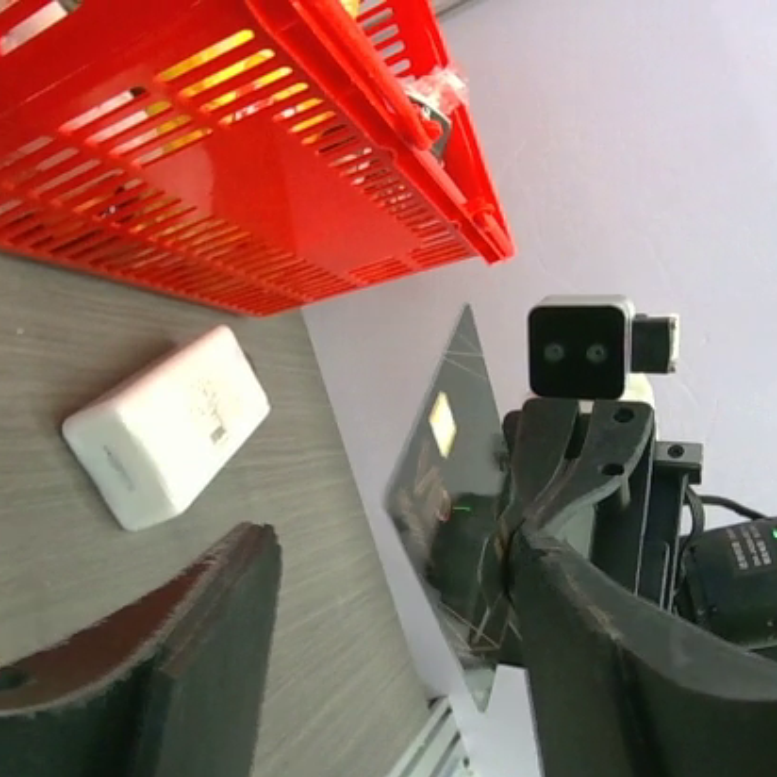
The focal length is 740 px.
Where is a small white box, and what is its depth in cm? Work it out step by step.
Pixel: (151, 442)
Edge pixels: (141, 374), (208, 482)
Size in pixels = sqrt((208 - 141)^2 + (482 - 374)^2) = 127 px
Real size: about 7.3 cm
Distance from the camera = focal length * real size / size in pixels = 740 * 7.3 / 127 = 42.5 cm
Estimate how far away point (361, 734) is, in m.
0.617
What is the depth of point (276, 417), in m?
0.661
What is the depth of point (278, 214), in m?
0.436
